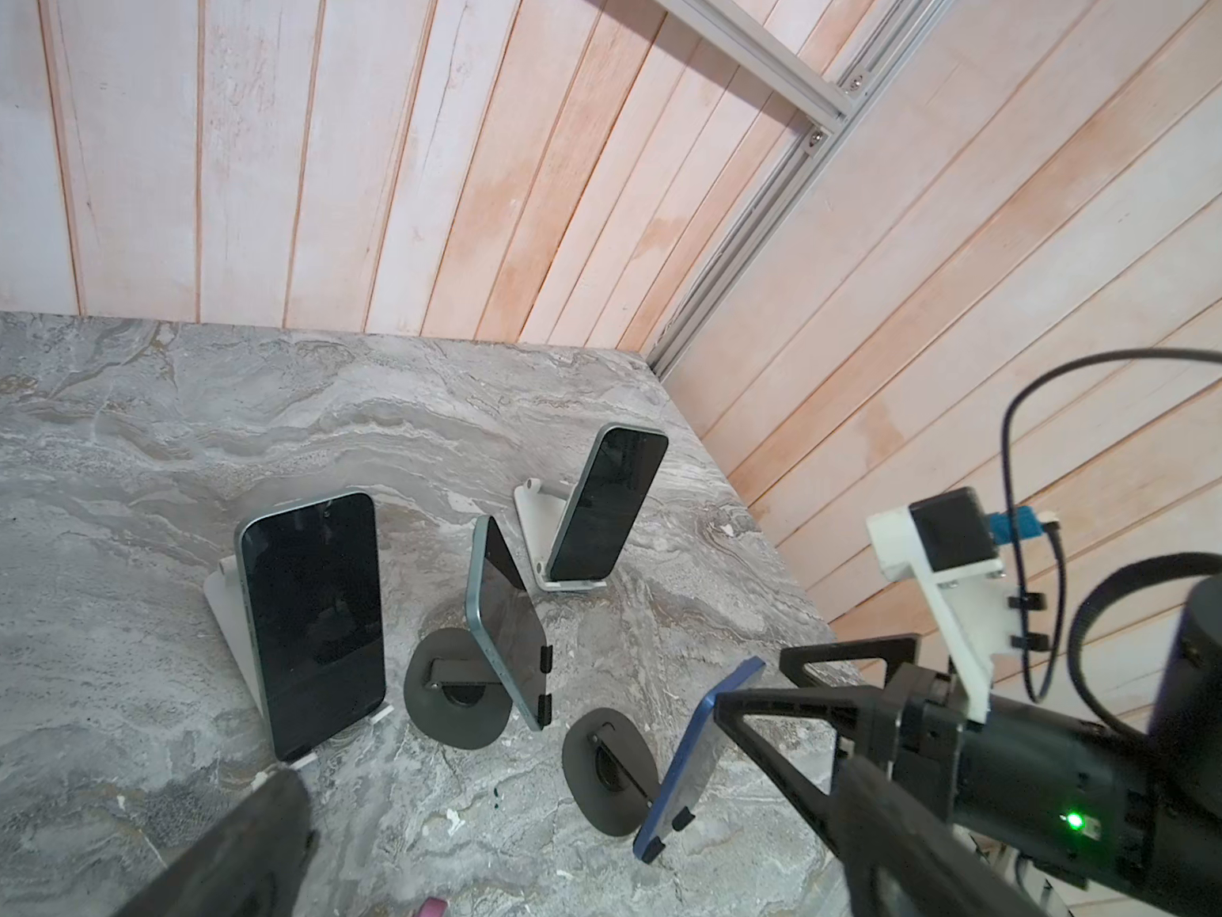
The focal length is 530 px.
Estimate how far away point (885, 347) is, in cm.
65.5
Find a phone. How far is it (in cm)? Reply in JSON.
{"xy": [308, 551], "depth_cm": 28.1}
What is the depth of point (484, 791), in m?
0.364
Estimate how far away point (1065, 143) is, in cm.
51.6
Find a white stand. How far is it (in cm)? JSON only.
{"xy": [540, 505], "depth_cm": 53.5}
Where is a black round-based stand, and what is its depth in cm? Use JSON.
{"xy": [461, 713], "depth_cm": 38.5}
